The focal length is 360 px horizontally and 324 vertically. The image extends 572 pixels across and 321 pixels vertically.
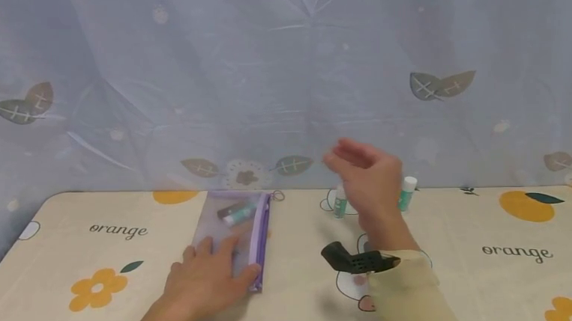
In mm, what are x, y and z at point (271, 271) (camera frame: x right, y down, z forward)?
(-20, 180, 515)

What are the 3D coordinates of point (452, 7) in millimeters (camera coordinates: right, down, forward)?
(208, -214, 492)

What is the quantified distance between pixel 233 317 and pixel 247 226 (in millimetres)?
168

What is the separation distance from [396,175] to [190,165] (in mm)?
357

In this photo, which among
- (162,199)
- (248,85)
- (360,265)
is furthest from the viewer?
(162,199)

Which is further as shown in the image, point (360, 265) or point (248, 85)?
point (248, 85)

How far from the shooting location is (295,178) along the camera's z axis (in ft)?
2.203

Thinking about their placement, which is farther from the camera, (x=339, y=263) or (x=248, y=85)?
(x=248, y=85)

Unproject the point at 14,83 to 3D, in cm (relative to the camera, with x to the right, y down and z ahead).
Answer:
(-38.6, -12.2, 48.8)

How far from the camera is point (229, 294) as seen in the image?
1.284 ft

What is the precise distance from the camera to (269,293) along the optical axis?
19.02 inches

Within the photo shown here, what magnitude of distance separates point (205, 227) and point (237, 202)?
0.074 metres

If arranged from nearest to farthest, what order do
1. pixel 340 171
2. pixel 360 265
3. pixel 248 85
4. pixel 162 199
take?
1. pixel 360 265
2. pixel 340 171
3. pixel 248 85
4. pixel 162 199

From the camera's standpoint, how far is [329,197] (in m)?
0.665

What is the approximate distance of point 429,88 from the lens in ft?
1.880

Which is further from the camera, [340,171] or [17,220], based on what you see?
[17,220]

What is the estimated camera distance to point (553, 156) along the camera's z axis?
689 mm

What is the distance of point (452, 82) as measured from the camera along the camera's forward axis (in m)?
0.558

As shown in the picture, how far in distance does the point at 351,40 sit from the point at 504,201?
1.440 ft

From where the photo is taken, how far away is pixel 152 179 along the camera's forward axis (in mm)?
657

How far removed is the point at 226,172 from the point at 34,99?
32.7cm

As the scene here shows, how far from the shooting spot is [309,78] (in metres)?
0.543

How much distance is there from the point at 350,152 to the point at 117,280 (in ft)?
1.264
